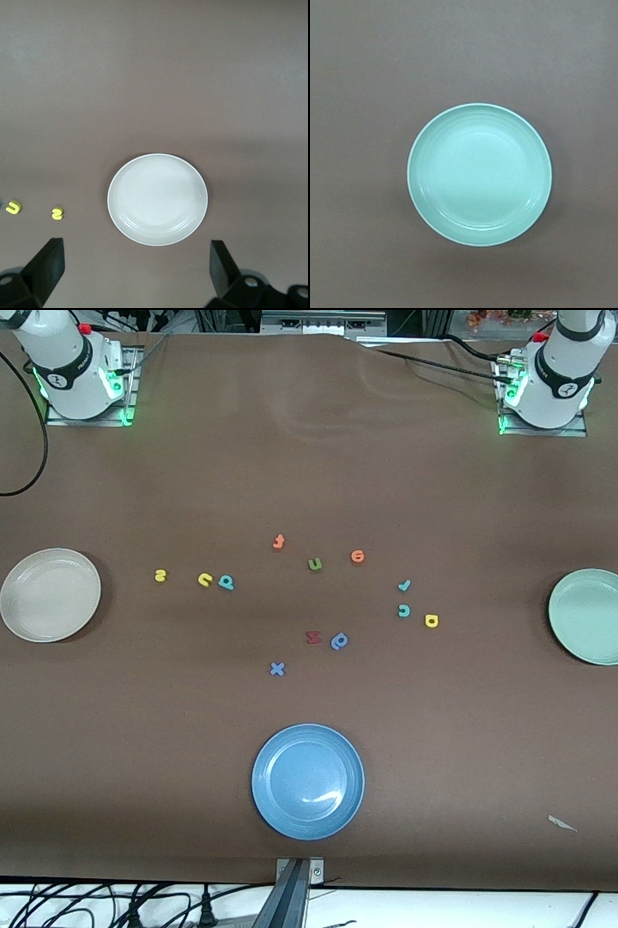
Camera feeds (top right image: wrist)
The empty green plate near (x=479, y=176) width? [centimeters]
20 centimeters.

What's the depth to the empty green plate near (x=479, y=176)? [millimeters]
583 millimeters.

